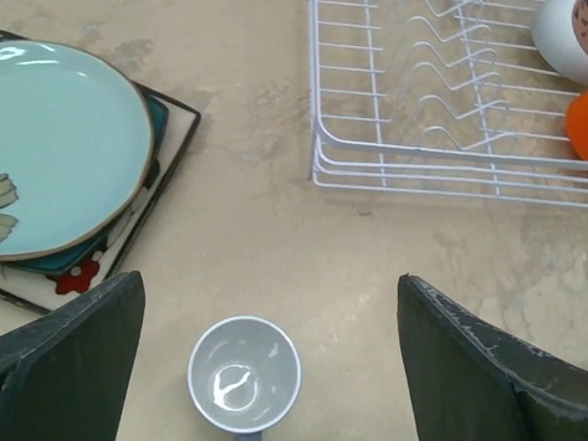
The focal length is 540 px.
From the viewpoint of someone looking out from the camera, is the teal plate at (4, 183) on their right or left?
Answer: left
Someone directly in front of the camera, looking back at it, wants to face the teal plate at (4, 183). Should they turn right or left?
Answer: right
